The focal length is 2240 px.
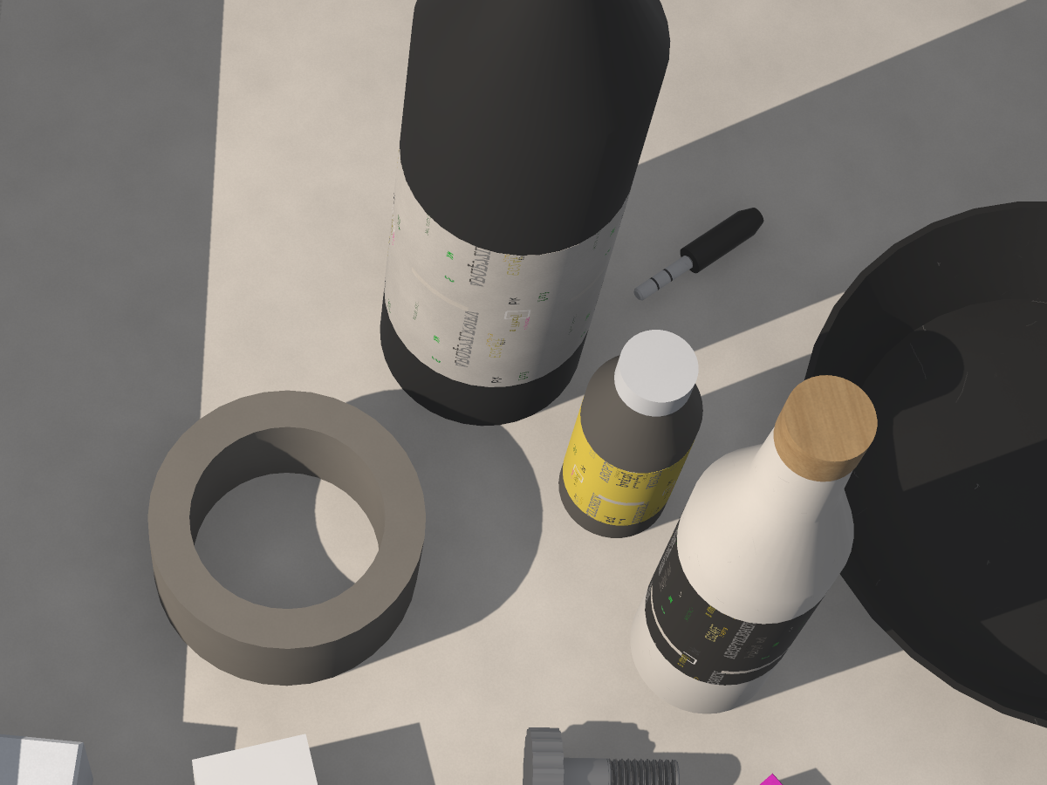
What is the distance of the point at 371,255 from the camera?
3.213 feet

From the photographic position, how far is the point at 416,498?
0.883m

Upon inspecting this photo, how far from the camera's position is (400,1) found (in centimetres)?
103.5

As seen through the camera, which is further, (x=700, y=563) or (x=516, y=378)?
(x=516, y=378)

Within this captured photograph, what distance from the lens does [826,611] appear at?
36.73 inches

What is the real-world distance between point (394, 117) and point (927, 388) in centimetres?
26.6

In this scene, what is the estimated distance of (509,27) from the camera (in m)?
0.718

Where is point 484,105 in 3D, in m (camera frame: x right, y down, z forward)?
(-0.013, -0.094, 0.736)

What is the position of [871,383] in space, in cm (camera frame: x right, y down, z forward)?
(15.1, -0.4, 97.5)

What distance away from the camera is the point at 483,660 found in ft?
2.981

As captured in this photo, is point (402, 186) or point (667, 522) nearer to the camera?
point (402, 186)

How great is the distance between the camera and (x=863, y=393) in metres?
0.717

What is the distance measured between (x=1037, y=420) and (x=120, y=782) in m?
0.418

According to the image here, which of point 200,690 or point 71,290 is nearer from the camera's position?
point 200,690

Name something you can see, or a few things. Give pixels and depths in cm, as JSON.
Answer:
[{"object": "plug", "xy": [706, 249], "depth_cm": 98.4}, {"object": "bottle", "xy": [754, 553], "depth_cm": 76.9}]

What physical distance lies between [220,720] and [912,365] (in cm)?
33.6

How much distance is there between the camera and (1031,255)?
987 mm

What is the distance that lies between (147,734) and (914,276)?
0.378 meters
